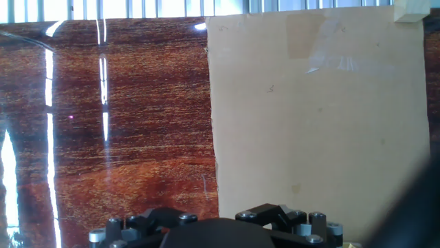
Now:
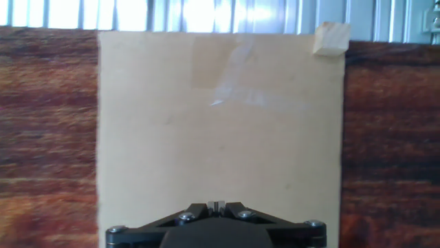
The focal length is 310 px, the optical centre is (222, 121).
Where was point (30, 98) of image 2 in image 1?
[152, 79]
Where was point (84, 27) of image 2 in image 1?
[192, 15]
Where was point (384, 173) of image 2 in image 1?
out of view
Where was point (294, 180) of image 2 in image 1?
[385, 136]
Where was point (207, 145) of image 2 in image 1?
[305, 109]
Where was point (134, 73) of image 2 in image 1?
[237, 50]
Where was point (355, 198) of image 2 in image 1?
out of view
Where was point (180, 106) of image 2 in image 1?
[279, 76]
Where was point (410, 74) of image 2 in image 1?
out of view
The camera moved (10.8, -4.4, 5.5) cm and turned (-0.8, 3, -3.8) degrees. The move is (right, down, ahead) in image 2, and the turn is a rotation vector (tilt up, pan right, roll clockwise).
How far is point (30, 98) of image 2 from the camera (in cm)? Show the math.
Same point in image 1: (152, 79)
Lens distortion: small
Without the rotation = (152, 79) rotated by (0.8, -3, 3.8) degrees = (138, 69)
Disparity in x = 138 − 30 = 108 px
Pixels from centre = 138 − 222 = -84 px
Depth = (focal length × move right − pixels from centre × move ahead) ÷ disparity = (310 × 10.8 − (-84) × 5.5) ÷ 108 = (3348 − (-462)) ÷ 108 = 3810 ÷ 108 = 35.3 cm
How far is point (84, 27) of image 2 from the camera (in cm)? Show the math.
Same point in image 1: (192, 15)
Lens distortion: small
Without the rotation = (192, 15) rotated by (0.8, -3, 3.8) degrees = (183, 7)
Disparity in x = 183 − 84 = 99 px
Pixels from centre = 183 − 222 = -39 px
Depth = (focal length × move right − pixels from centre × move ahead) ÷ disparity = (310 × 10.8 − (-39) × 5.5) ÷ 99 = (3348 − (-214.5)) ÷ 99 = 3562.5 ÷ 99 = 36.0 cm
